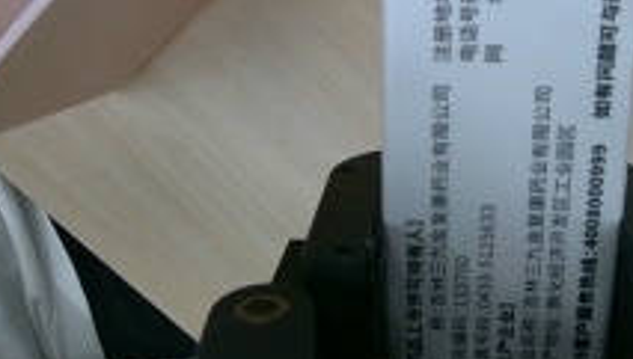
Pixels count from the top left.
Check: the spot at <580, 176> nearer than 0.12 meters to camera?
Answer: yep
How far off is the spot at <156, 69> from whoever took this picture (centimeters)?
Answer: Around 28.5 centimeters.
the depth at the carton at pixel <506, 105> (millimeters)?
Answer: I'd say 75 millimeters.
